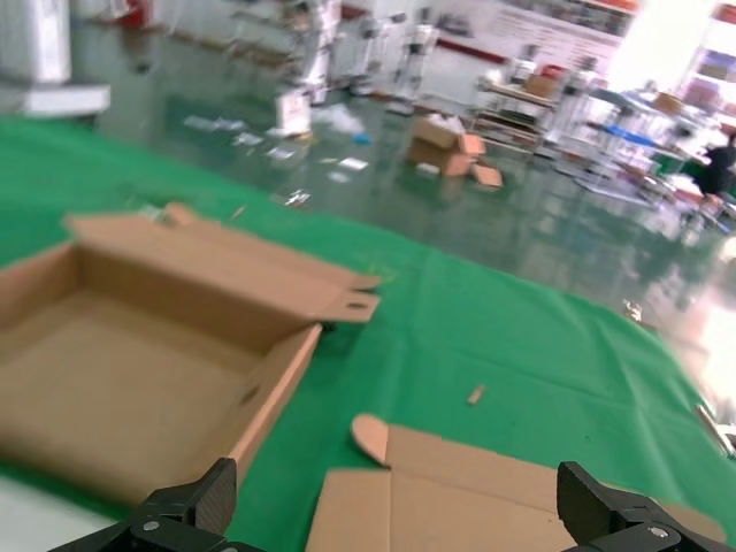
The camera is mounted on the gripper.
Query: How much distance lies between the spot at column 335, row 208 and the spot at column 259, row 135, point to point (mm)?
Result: 1312
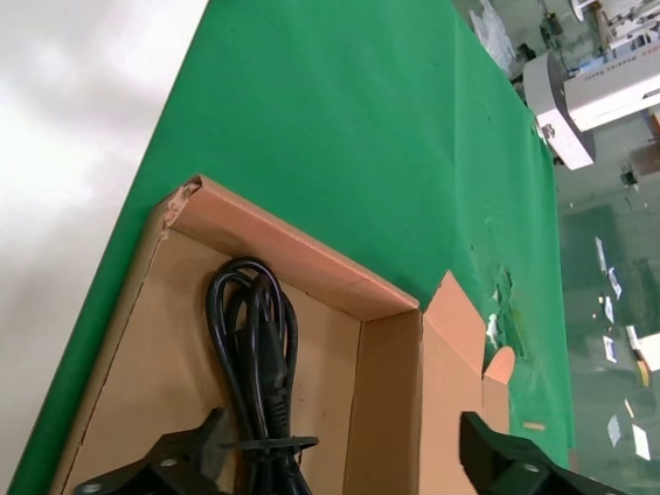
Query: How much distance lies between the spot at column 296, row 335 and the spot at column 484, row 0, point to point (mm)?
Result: 3281
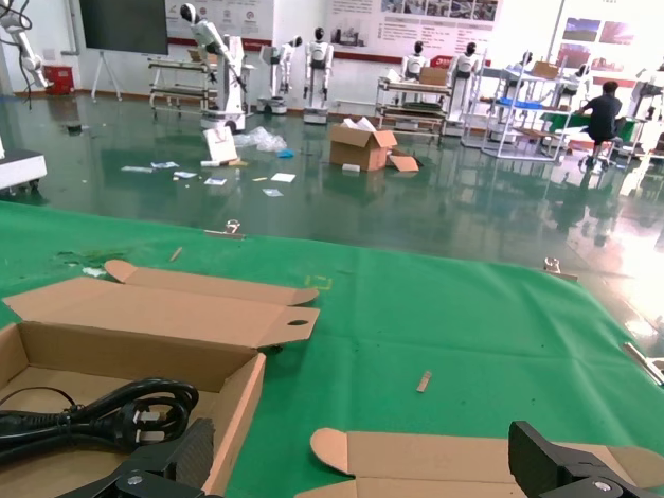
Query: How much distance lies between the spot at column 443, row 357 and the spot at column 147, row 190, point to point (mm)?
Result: 3267
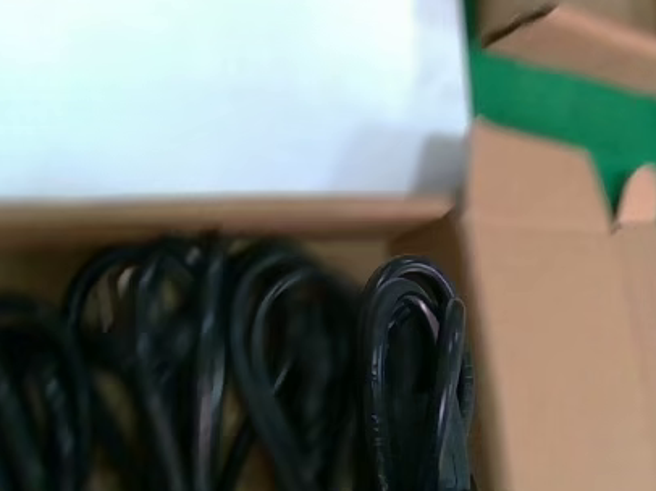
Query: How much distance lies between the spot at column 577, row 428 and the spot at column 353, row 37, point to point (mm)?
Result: 218
